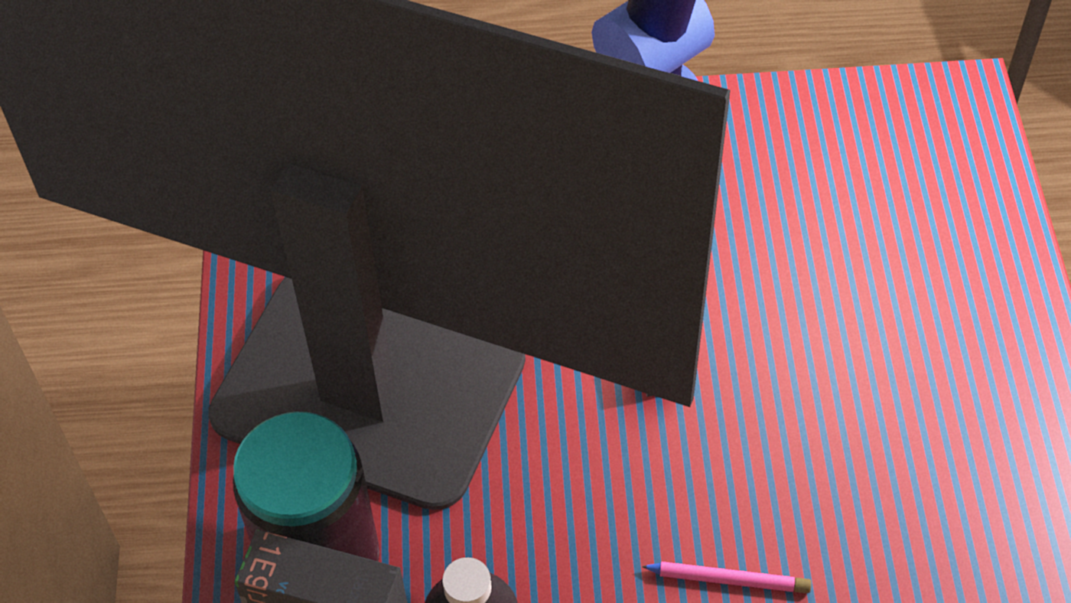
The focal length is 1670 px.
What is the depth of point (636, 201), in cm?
101.1
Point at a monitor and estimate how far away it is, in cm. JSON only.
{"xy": [388, 202], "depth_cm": 111.4}
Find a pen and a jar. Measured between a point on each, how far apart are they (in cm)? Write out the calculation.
Pen: at (730, 577), depth ≈ 123.8 cm
Jar: at (305, 484), depth ≈ 112.9 cm
Difference across the image ≈ 31.0 cm
Depth difference = 123.8 - 112.9 = 10.9 cm
Distance = sqrt(difference across the image^2 + depth difference^2) = sqrt(31.0^2 + 10.9^2) = 32.9 cm
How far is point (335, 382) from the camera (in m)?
1.295
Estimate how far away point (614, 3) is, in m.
2.804
